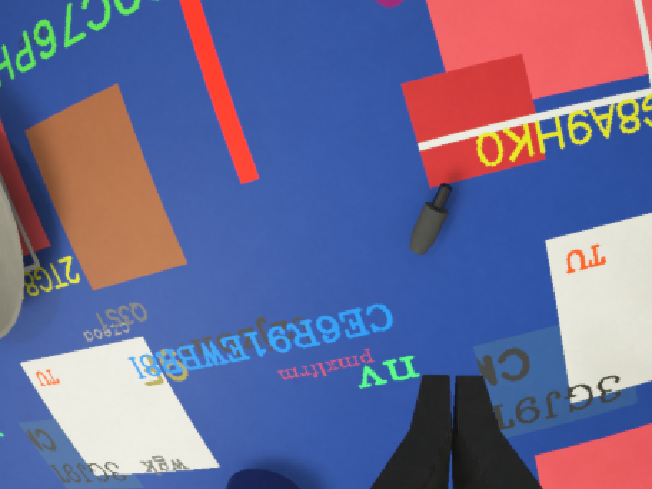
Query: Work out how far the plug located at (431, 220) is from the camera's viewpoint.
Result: Approximately 8.6 in
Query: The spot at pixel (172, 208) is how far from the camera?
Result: Approximately 9.8 in
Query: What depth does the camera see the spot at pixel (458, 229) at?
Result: Approximately 9.1 in
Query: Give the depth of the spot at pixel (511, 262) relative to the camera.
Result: Approximately 9.1 in
